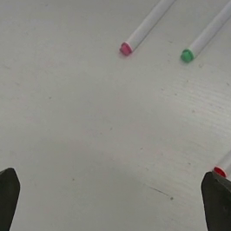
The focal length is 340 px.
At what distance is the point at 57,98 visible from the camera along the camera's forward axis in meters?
0.341

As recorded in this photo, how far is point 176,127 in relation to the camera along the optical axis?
0.314 metres

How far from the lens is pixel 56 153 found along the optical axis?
0.321 m

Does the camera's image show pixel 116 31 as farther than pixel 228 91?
Yes

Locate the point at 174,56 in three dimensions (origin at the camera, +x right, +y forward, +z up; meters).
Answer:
(0.059, 0.340, 0.058)

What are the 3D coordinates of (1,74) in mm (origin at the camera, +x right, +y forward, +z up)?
(-119, 360, 42)

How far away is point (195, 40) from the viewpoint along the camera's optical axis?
330 millimetres

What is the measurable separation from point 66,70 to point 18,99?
56 mm

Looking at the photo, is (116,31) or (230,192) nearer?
(230,192)

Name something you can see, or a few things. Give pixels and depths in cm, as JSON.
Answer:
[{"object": "pink marker", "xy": [158, 9], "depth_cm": 35.1}]

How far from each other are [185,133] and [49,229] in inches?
5.89

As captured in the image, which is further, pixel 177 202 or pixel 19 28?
pixel 19 28

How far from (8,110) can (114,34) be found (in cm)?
13.3

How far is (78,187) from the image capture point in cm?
30.6

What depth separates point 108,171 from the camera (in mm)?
308

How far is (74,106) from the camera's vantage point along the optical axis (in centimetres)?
33.5

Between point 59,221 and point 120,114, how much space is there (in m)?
0.112

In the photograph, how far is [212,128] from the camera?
30.8 cm
